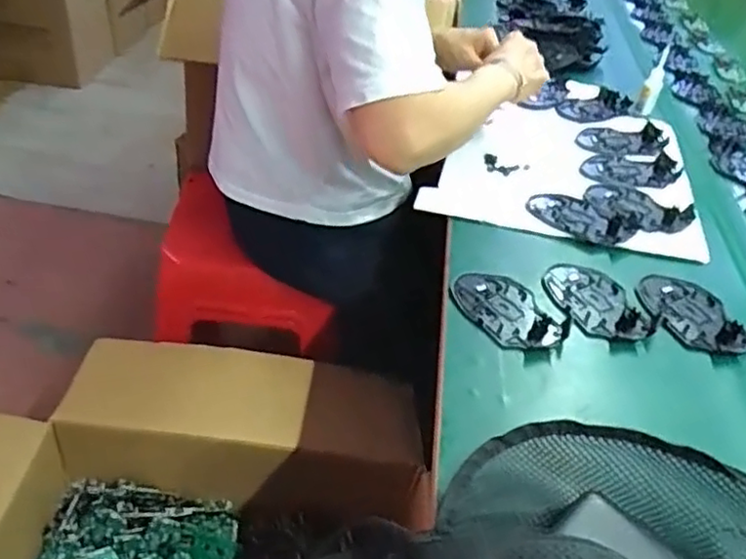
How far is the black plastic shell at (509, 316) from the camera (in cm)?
62.2
